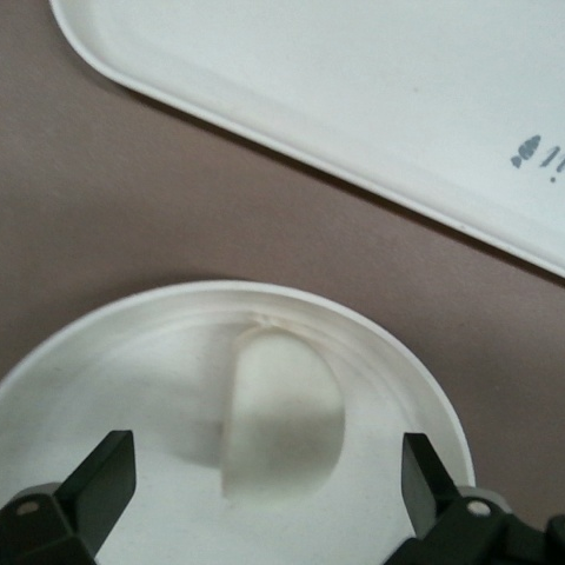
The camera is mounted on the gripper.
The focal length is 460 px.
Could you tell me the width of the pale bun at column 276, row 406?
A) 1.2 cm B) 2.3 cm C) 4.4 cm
C) 4.4 cm
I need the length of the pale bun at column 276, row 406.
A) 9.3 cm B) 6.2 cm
B) 6.2 cm
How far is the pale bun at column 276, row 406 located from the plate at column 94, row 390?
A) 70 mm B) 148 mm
A) 70 mm
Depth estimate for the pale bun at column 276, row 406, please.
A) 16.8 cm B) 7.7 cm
A) 16.8 cm
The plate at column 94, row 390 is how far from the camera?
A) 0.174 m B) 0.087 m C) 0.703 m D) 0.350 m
A) 0.174 m
